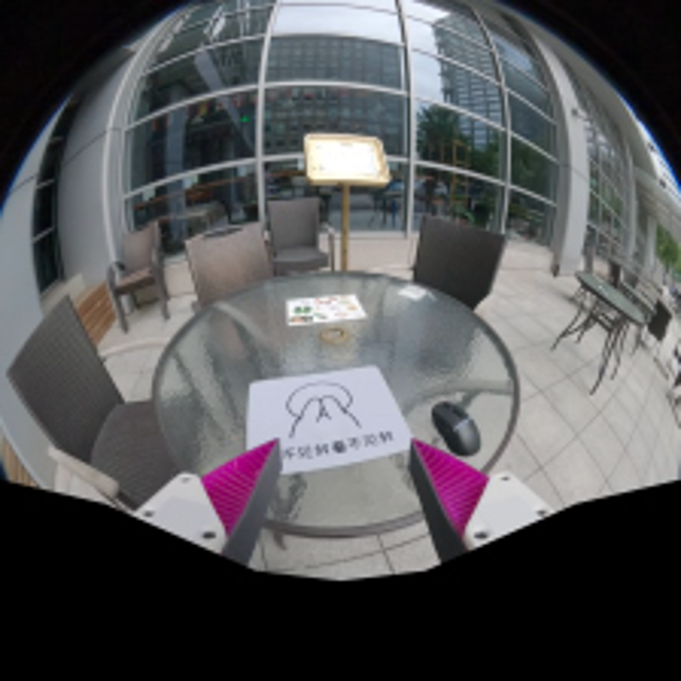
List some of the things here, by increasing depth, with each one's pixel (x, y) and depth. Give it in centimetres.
1. black computer mouse: [457, 430], 37.0 cm
2. white mouse pad: [317, 421], 43.6 cm
3. small outdoor table: [427, 345], 62.1 cm
4. colorful sticker sheet: [332, 308], 76.9 cm
5. menu display stand: [332, 159], 109.8 cm
6. brown wicker chair: [463, 262], 128.4 cm
7. brown wicker chair: [220, 266], 139.1 cm
8. brown wicker chair: [141, 262], 229.4 cm
9. green palm tree: [436, 126], 235.8 cm
10. brown wicker chair: [293, 223], 253.0 cm

